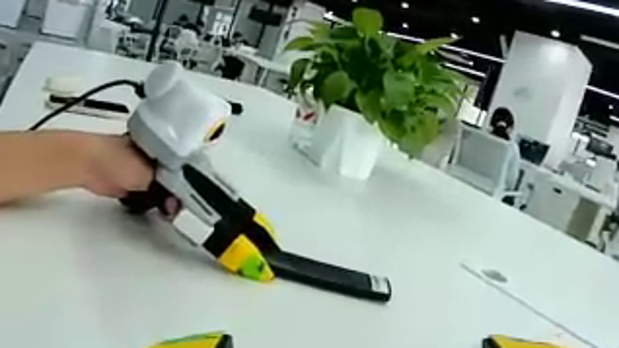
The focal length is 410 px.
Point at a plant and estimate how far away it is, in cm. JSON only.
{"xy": [384, 78], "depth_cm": 68.9}
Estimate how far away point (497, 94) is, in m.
5.032
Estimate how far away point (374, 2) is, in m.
5.260
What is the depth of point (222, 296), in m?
0.302
